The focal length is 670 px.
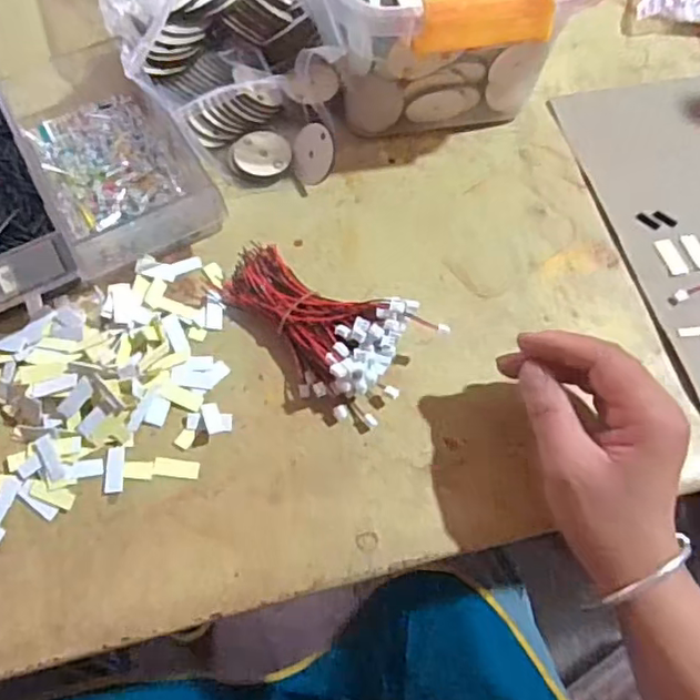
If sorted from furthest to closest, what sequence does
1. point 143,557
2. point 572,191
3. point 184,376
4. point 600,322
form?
point 572,191 → point 600,322 → point 184,376 → point 143,557

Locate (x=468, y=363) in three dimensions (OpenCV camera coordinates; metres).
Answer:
(0.075, 0.008, 0.448)

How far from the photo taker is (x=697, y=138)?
21.33 inches

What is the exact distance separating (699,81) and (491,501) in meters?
0.402

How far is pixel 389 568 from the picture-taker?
39.1 cm

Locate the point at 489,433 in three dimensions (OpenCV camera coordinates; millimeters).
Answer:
(83, 50, 426)

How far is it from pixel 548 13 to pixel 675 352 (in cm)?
23.0

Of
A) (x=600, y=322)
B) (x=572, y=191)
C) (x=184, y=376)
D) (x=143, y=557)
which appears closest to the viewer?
(x=143, y=557)

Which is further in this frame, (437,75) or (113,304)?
(437,75)

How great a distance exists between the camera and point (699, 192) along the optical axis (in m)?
0.521

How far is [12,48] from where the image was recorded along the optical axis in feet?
1.782

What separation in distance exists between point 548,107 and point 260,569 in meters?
0.418

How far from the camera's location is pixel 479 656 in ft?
1.864

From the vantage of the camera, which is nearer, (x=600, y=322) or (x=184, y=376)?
(x=184, y=376)

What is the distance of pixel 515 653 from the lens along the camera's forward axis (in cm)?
57.0

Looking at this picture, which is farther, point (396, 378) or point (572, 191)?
point (572, 191)

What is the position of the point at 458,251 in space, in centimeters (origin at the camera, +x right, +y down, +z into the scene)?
(7.4, -7.1, 48.2)

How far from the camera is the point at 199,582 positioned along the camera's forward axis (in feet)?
1.236

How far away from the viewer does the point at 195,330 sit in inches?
17.27

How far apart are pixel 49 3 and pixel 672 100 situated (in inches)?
21.52

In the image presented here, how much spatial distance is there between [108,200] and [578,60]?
0.402 m

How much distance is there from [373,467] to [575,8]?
337 mm

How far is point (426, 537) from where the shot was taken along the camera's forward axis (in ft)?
1.310
